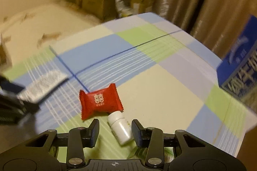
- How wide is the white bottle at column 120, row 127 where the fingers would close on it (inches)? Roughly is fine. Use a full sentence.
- Edge to edge, the white bottle at column 120, row 127 spans 1 inch.
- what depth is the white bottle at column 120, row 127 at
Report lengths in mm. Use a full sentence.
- From the lens, the white bottle at column 120, row 127 is about 174 millimeters away.
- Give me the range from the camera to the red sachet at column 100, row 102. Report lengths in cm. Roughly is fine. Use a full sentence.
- The distance from the camera to the red sachet at column 100, row 102 is 20 centimeters.
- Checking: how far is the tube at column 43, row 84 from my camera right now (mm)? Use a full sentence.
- The tube at column 43, row 84 appears at a camera distance of 214 millimeters.
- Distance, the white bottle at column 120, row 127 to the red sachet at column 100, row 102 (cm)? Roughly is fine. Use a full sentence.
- As the crow flies, the white bottle at column 120, row 127 to the red sachet at column 100, row 102 is 5 centimeters.
